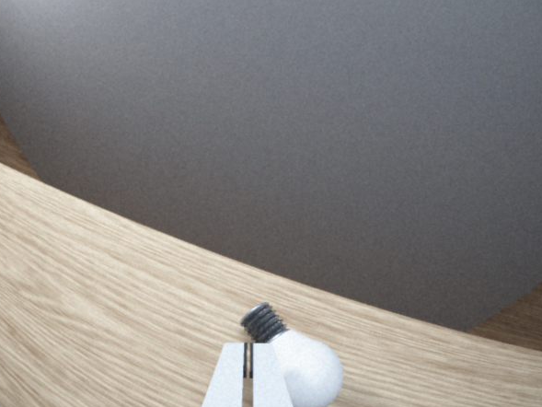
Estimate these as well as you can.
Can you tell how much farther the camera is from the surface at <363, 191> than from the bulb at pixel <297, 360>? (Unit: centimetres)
approximately 47.5 centimeters
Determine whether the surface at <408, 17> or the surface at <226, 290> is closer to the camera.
the surface at <226, 290>
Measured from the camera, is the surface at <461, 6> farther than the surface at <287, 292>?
yes
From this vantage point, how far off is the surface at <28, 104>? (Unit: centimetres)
approximately 74.7 centimeters
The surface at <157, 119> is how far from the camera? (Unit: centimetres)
approximately 62.8 centimeters
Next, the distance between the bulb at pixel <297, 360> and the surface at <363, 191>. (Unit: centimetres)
approximately 50.8 centimeters
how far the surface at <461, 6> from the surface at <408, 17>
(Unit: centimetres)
approximately 7.1 centimeters
